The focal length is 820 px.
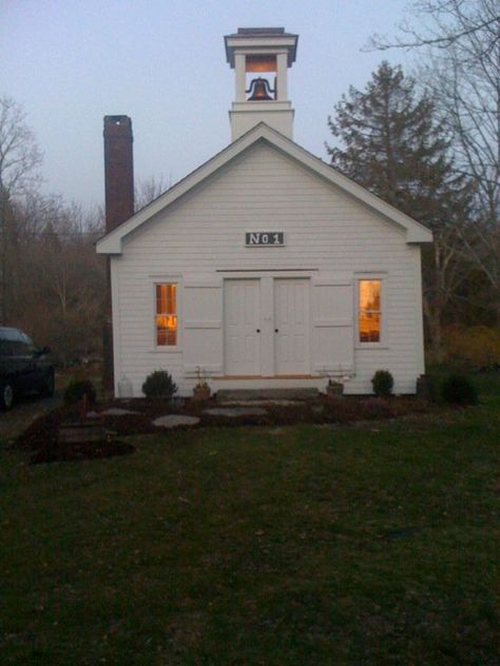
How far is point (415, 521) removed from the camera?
7.48 m

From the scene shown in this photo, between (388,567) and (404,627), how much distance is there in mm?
1122

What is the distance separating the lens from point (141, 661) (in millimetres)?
4562

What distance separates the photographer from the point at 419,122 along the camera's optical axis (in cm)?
3769

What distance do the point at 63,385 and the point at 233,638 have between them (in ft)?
63.6

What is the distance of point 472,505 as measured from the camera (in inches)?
316

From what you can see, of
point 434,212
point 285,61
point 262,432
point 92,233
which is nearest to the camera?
point 262,432

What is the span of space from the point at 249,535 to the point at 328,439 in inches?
167

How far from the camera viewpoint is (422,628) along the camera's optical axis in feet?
16.4

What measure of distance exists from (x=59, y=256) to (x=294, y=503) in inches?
1253

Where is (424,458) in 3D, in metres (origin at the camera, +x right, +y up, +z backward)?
(2.16, -1.56, -10.12)

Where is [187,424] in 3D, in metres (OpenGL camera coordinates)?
(-0.98, -1.42, -12.76)

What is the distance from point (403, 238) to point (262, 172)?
314cm

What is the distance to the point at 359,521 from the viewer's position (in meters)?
7.45

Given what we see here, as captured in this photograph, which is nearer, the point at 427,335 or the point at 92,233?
the point at 427,335

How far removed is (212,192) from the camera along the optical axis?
16.4 meters

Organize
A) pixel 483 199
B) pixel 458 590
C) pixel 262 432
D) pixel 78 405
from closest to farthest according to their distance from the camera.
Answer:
pixel 458 590 < pixel 262 432 < pixel 78 405 < pixel 483 199

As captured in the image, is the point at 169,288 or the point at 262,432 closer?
the point at 262,432

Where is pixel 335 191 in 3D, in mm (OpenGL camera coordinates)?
(1721, 2840, -16359)

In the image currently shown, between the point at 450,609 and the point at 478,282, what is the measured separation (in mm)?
30220

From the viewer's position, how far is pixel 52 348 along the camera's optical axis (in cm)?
2911

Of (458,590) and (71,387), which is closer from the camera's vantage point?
(458,590)

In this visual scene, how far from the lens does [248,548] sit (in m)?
6.66
